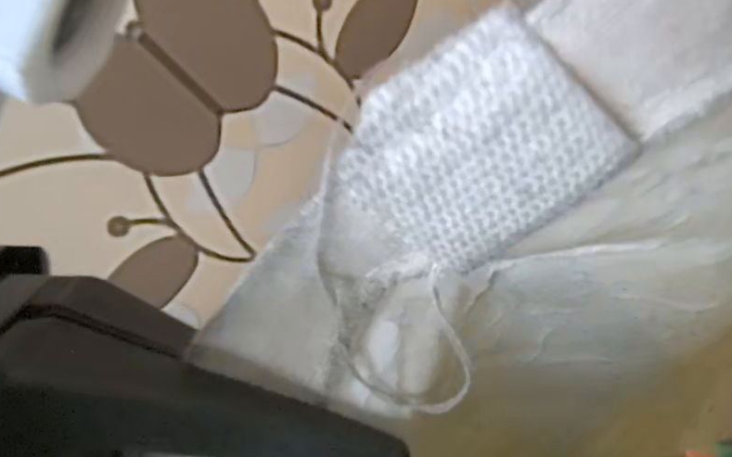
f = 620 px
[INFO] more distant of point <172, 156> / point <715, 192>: point <172, 156>
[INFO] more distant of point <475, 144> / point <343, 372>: point <343, 372>
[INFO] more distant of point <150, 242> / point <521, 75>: point <150, 242>
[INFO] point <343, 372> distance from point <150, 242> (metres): 0.42
